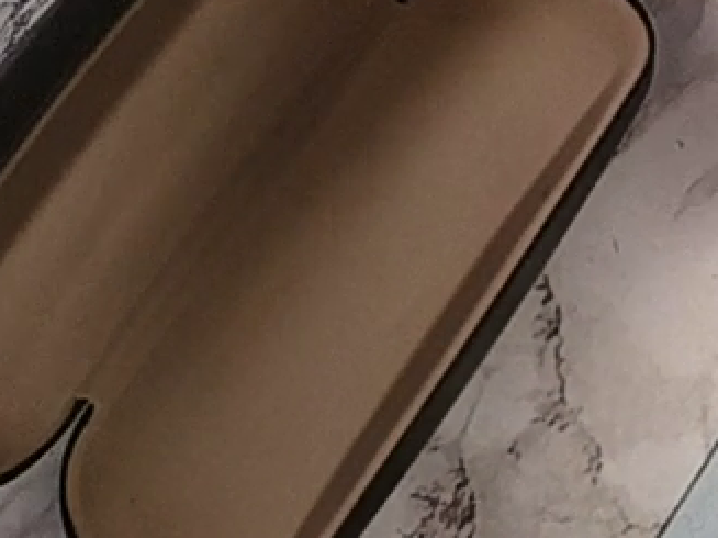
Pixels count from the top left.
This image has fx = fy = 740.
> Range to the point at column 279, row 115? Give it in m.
approx. 0.155m
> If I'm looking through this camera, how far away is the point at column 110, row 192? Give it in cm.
approx. 13.9cm
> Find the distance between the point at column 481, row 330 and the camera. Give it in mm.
approx. 125mm
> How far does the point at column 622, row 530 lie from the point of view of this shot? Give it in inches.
approx. 5.0in
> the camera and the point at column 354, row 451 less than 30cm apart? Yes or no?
yes
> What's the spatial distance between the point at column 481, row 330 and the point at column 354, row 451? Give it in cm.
approx. 3.2cm
